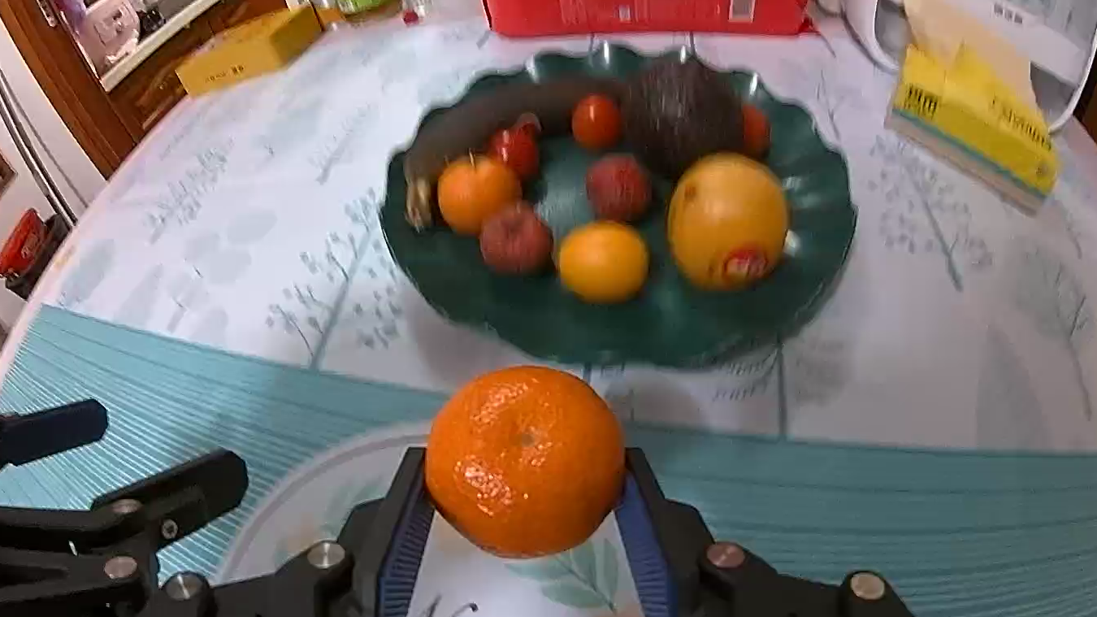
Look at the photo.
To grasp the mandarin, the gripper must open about 4.3 centimeters.
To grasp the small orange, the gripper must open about 3.7 centimeters.
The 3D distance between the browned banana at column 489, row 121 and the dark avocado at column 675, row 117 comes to 10.0 centimeters.
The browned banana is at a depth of 24.8 centimeters.
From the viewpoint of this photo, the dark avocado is 20.0 centimeters away.
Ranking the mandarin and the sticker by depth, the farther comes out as the sticker.
